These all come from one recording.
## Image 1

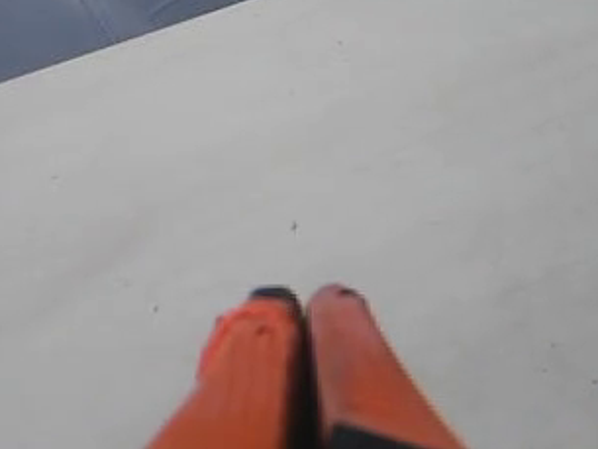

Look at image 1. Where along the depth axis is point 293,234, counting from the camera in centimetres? About 52.9 centimetres from the camera.
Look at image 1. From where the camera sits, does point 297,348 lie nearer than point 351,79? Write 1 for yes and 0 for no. 1
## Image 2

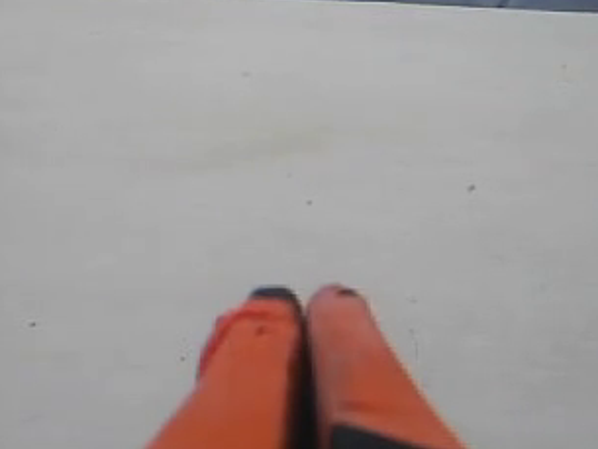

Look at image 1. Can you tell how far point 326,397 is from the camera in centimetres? The camera is 9.5 centimetres from point 326,397.
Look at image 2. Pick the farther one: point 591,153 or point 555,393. Point 591,153 is further.
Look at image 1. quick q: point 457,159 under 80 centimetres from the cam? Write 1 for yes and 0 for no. 1
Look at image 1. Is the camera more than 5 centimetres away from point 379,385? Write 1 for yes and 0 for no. 1
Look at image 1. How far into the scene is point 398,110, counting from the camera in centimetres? Roughly 58.1 centimetres.
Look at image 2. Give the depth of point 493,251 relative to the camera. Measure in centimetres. Around 45.5 centimetres.
